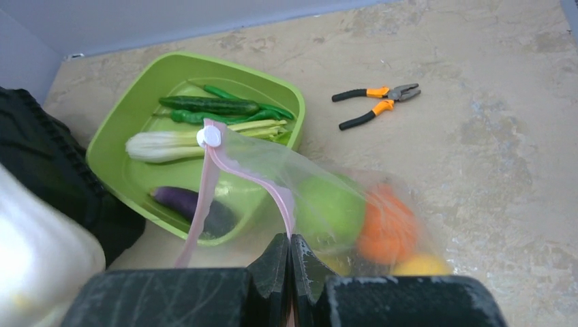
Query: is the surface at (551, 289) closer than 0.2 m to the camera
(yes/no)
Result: no
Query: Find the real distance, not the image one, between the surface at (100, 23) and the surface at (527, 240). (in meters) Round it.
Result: 0.93 m
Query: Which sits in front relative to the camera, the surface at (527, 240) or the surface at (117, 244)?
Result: the surface at (527, 240)
